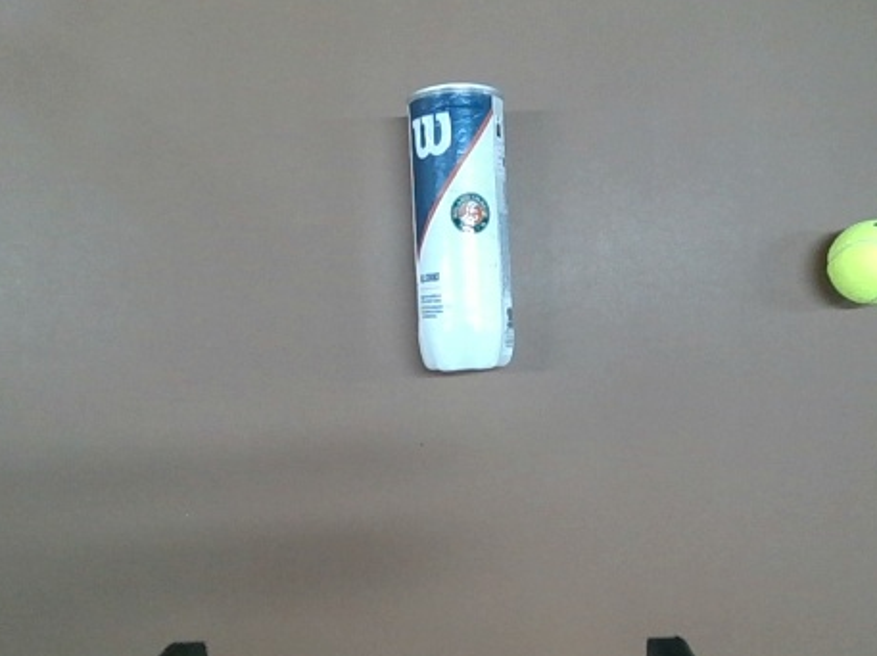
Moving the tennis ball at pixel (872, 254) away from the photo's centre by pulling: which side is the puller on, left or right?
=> right
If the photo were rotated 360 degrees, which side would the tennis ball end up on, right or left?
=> right
